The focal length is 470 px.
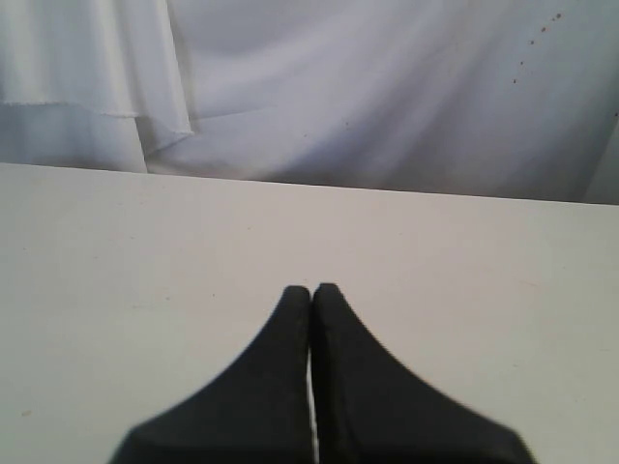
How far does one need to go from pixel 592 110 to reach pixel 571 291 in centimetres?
38.0

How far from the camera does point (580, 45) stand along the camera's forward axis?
689 millimetres

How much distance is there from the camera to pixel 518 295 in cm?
47.6

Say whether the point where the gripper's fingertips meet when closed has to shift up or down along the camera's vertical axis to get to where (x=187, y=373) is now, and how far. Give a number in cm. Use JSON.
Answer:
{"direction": "down", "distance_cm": 9.4}

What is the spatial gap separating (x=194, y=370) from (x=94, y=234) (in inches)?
9.98

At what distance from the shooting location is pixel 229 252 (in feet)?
1.708

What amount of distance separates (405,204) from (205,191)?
27.4cm

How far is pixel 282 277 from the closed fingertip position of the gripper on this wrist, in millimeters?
366

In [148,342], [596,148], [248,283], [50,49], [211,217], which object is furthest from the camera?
[596,148]

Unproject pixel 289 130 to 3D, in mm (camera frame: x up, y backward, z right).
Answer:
(125, -745, -28)

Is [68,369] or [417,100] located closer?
[68,369]

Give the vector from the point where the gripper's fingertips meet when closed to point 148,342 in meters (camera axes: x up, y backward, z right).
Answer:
(-0.078, -0.276, -0.133)

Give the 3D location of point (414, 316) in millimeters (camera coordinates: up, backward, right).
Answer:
(-98, -438, 98)

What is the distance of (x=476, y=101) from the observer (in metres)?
0.724

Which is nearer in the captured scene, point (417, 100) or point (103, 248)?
point (103, 248)

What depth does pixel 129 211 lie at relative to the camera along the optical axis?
0.597 meters

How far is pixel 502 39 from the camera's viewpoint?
683mm

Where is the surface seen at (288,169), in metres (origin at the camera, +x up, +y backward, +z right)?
(0.067, -0.775, -0.031)

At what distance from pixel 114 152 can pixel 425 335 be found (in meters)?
0.544

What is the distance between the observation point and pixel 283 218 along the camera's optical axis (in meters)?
0.595

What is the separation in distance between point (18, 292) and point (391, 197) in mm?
453

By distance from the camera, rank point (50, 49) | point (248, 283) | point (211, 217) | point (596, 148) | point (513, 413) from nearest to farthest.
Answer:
point (513, 413)
point (248, 283)
point (211, 217)
point (50, 49)
point (596, 148)

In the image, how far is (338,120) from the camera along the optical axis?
733 millimetres

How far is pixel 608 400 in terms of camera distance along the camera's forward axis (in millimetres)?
361

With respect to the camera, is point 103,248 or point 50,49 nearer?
point 103,248

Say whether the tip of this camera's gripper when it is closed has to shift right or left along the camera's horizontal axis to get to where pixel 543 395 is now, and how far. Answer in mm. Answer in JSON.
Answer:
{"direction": "right", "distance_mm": 176}

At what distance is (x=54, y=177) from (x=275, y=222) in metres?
0.334
